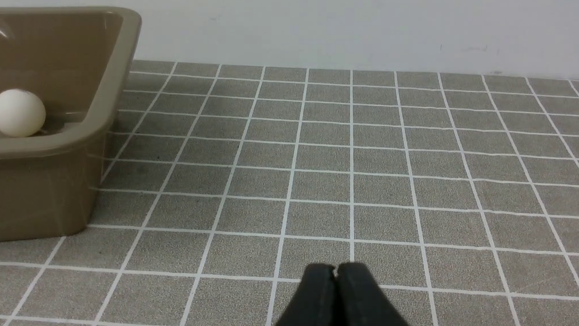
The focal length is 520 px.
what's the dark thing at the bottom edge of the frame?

the gripper's fingers

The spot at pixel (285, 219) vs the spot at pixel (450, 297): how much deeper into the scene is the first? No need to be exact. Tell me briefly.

Around 6 centimeters, I think.

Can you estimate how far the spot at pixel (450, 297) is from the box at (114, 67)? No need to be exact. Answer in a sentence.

It's about 27 centimeters.

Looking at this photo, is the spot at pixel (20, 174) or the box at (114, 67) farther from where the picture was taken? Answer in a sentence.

The box at (114, 67) is further away.

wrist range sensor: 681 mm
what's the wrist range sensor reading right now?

The wrist range sensor reads 681 mm.

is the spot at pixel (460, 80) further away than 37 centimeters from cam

yes

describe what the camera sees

A grey surface with a pale grid sits against a white background, with a brown open container holding a white rounded object at the left and dark gripper fingers at the bottom.

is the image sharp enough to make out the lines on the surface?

Yes, the pale grid lines are clearly visible.

